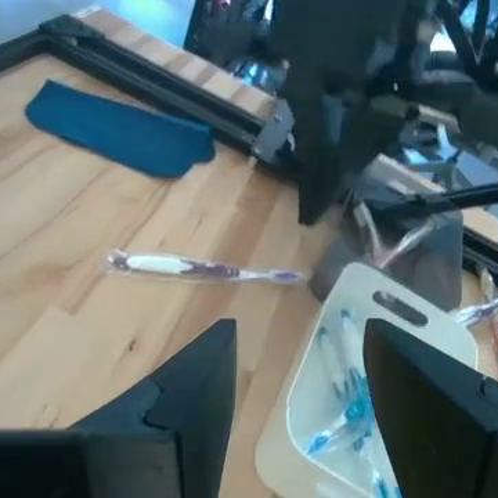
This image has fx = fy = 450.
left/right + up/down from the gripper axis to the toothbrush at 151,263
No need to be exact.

Left: 12 centimetres and down: 10 centimetres.

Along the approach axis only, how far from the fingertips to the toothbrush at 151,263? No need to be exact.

Around 29 centimetres.

